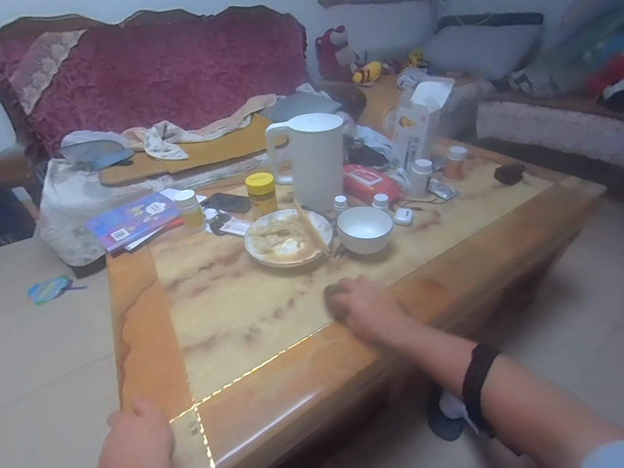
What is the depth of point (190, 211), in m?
0.705
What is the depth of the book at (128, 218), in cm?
77.3
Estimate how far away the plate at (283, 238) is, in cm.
68.0
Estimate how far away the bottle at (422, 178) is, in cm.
83.5
